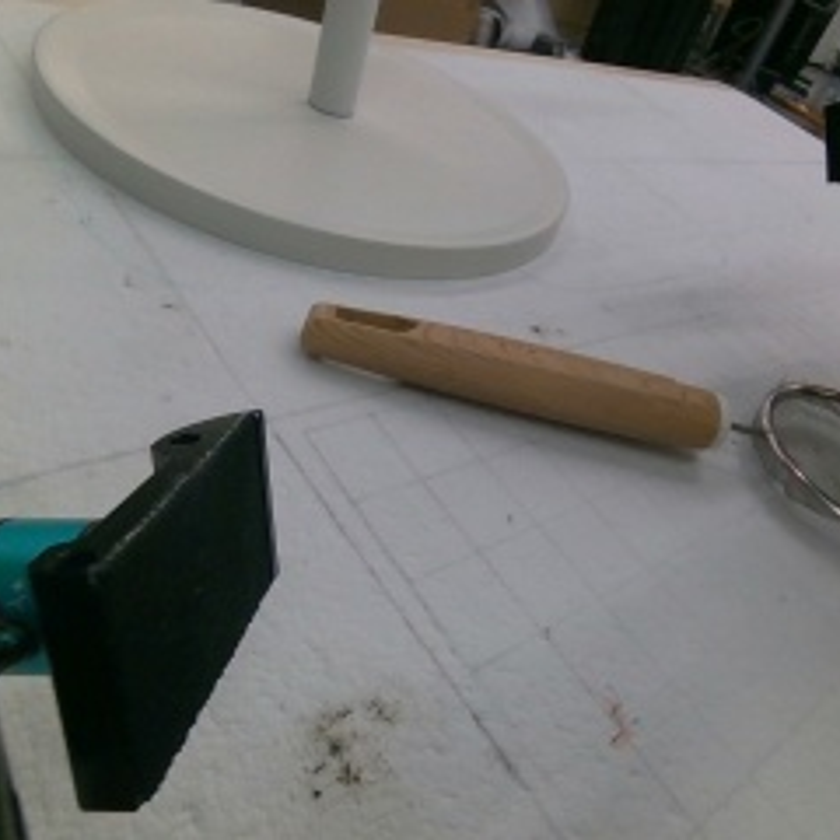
If someone looks at this photo as it is, which side, right or left, should they search for the wooden handle?
Right.
Sorting detections by x ascending, would the wooden handle come before or after an object sitting exactly at the image centre?
After.
